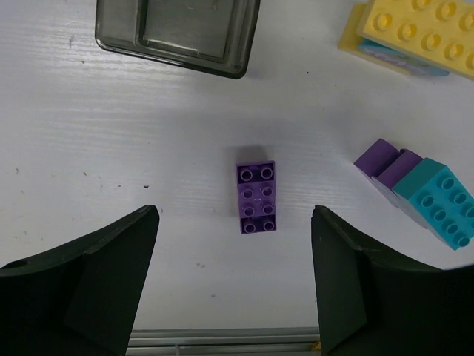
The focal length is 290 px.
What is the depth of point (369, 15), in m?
0.154
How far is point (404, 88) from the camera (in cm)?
23.7
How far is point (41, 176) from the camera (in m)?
0.233
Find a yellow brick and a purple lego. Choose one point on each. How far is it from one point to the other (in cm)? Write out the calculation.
Yellow brick: pixel (432, 31), depth ≈ 15.9 cm
Purple lego: pixel (255, 177), depth ≈ 23.3 cm
Gap in the image plane ≈ 12.3 cm
Depth gap = 23.3 - 15.9 = 7.4 cm
Straight-line distance = √(gap in the image plane² + depth gap²) = √(12.3² + 7.4²) = 14.4 cm
